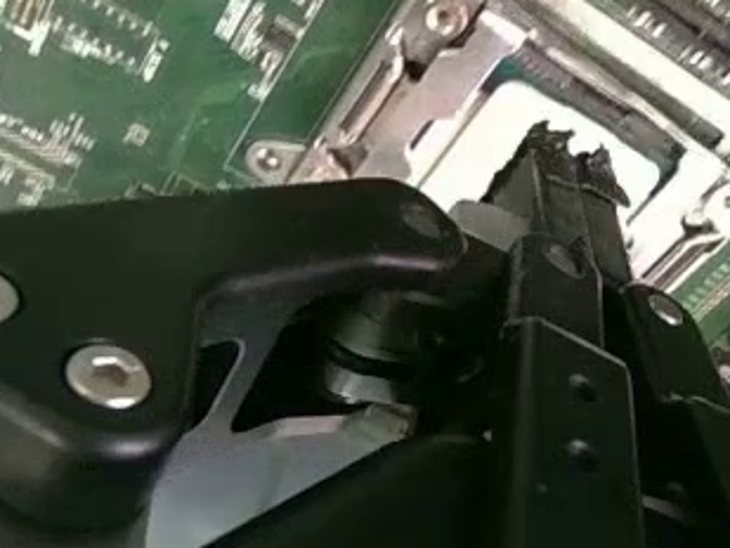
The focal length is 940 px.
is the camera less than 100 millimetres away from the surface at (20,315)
yes
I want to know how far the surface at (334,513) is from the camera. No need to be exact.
7 centimetres
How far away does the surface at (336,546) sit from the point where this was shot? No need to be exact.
7 centimetres
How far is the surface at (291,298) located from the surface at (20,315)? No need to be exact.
3 centimetres
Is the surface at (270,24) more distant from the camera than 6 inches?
yes
